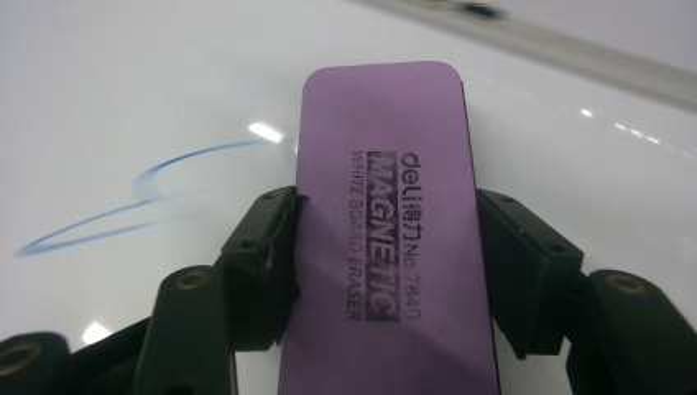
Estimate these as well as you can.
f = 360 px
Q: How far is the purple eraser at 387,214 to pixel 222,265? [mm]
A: As the crow flies, the purple eraser at 387,214 to pixel 222,265 is 38mm.
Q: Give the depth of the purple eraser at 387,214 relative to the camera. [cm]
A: The estimated depth of the purple eraser at 387,214 from the camera is 8.4cm.
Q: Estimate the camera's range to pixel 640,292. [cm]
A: Seen from the camera, pixel 640,292 lies at a depth of 6.1cm.
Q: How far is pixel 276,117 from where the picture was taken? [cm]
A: From the viewpoint of this photo, pixel 276,117 is 14.5cm away.
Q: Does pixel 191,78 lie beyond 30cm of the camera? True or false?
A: False
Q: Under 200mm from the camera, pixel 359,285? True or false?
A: True
